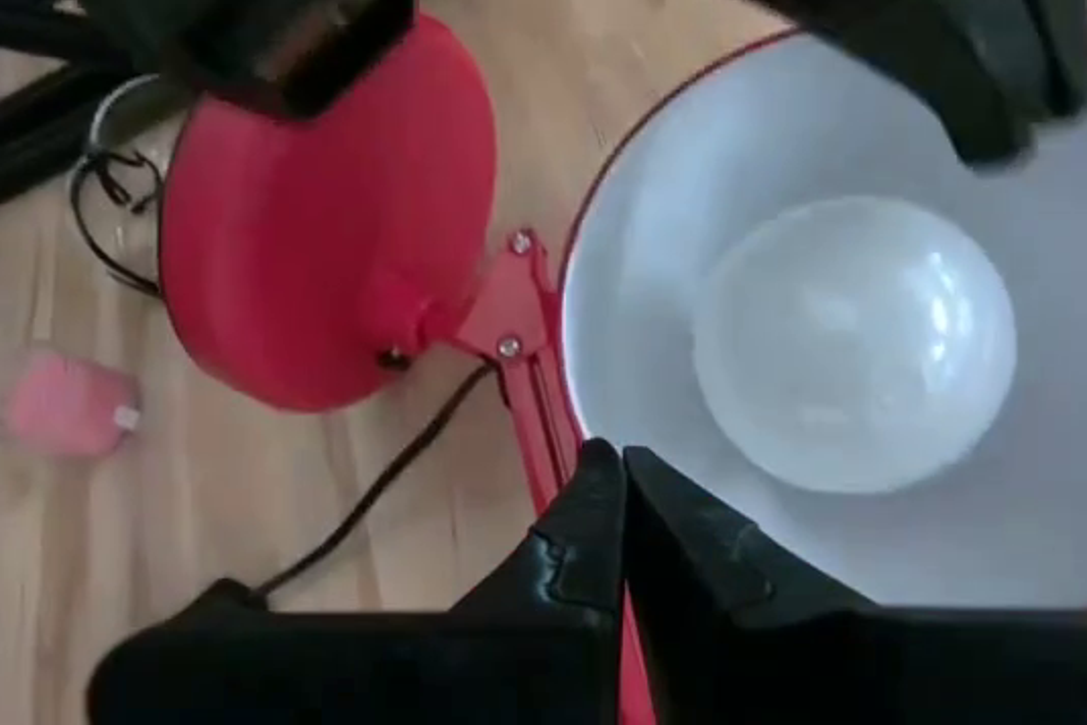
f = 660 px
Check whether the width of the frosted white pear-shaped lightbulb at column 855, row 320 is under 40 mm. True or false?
False.
